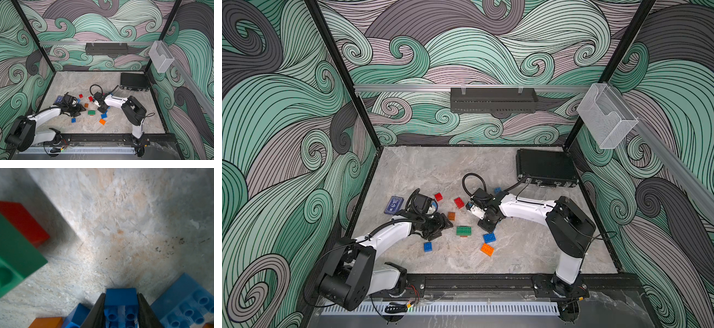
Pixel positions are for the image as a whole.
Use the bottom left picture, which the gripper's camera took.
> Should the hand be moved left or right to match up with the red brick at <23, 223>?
left
